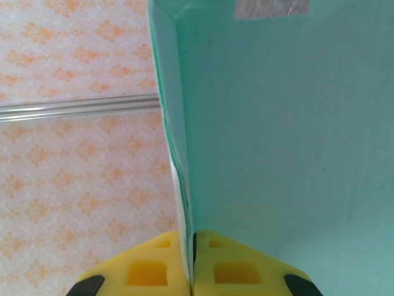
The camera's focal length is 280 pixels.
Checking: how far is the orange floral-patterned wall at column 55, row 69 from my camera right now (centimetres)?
Looks like 59.0 cm.
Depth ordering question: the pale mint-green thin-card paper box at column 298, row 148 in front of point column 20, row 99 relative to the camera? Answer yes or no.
yes
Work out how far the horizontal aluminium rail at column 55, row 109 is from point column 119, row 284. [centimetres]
That's roughly 77.9 cm.
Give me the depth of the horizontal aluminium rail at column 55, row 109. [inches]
The camera is 29.0 in from the horizontal aluminium rail at column 55, row 109.
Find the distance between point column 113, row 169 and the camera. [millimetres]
Looks like 738 mm.
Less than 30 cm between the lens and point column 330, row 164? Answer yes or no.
yes
